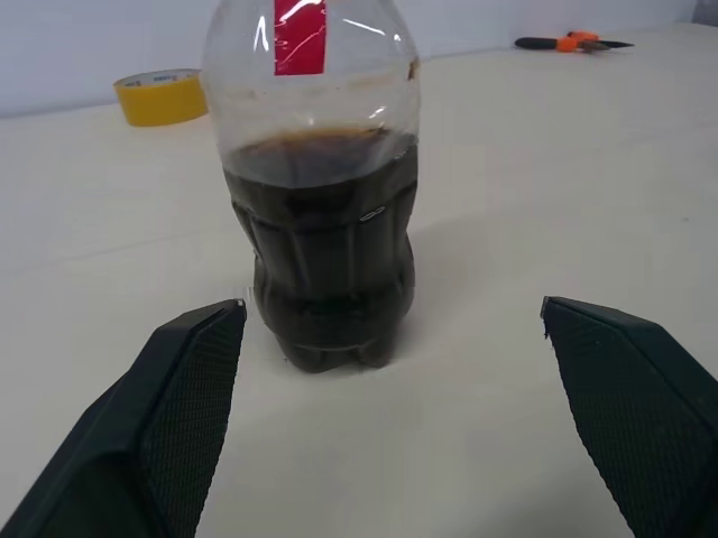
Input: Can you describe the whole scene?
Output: A see-through bottle with dark liquid in its lower part and a red strip higher up stands on a whitish surface. Behind it are a yellow roll of tape on the left and an orange and black tool on the right, near a pale wall. Two dark, textured gripper fingers reach in from the lower corners.
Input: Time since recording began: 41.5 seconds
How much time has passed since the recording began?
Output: 41.5 seconds have passed since the recording began.
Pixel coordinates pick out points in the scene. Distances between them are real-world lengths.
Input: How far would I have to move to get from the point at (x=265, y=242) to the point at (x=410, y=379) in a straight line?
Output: 7.8 cm.
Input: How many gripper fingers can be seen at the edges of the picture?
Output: Two gripper fingers
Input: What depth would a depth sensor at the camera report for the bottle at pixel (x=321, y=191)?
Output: 12.4 cm.
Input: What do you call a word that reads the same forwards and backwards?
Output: A palindrome
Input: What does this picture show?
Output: A clear bottle partly filled with dark liquid stands on a pale surface in front of a dark two-fingered gripper.
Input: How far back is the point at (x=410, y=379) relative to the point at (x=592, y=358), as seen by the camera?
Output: 9.0 cm.
